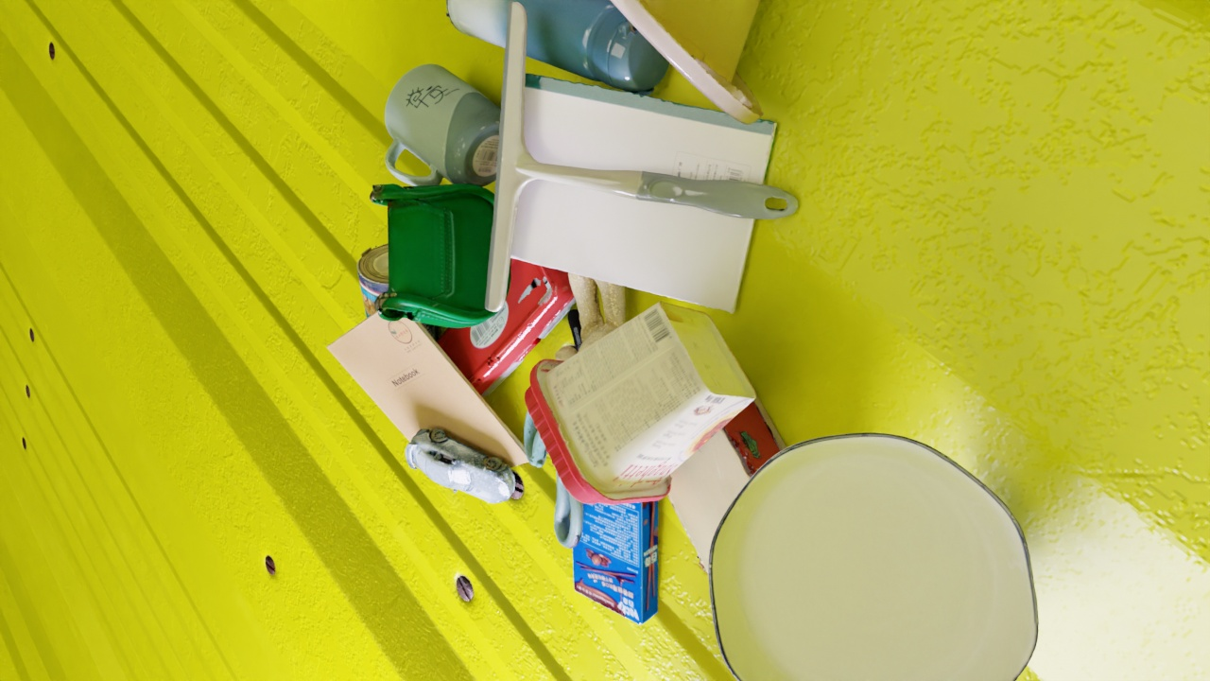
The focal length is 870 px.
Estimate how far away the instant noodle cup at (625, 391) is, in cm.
61.2
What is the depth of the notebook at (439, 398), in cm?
89.0
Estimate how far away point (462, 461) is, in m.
0.88
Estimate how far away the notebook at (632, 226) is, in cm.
68.4
